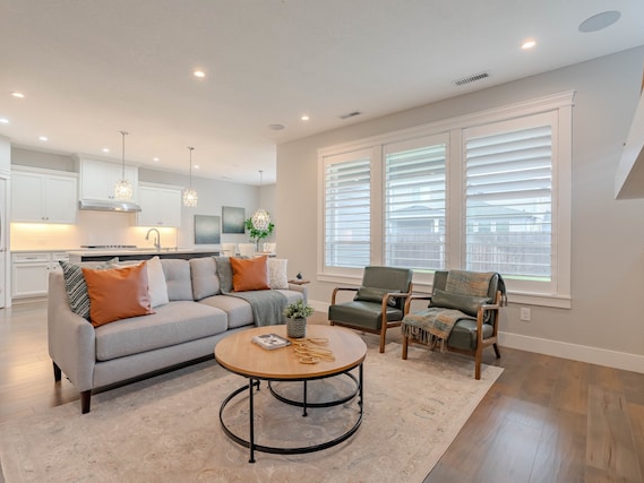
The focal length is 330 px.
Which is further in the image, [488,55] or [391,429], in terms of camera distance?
[488,55]

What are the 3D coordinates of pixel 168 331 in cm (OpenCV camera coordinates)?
(-125, 73, 261)

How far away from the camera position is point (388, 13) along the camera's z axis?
2.59 m

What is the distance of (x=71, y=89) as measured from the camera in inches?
147

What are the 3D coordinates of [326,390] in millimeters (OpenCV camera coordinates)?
(29, 1155, 2555)

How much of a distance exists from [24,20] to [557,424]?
16.1ft

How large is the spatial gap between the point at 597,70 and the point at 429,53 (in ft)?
5.49

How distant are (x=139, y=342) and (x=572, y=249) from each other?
407cm

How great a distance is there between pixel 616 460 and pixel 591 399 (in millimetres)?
818

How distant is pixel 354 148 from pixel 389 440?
404 cm

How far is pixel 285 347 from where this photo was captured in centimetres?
222

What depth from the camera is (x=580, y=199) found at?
11.2ft

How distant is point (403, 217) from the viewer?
15.1 ft

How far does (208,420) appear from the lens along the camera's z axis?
2.11 m

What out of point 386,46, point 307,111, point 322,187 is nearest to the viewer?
point 386,46

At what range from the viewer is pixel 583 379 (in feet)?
9.67

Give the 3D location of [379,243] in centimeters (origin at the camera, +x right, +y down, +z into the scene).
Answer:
(82, 3, 482)

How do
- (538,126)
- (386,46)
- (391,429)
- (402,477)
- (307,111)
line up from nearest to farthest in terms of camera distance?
(402,477) < (391,429) < (386,46) < (538,126) < (307,111)

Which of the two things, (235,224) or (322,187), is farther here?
(235,224)

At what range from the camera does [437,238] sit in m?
4.30

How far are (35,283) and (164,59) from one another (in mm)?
5275

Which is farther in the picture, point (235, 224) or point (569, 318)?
point (235, 224)

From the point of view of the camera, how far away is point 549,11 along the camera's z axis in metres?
2.63
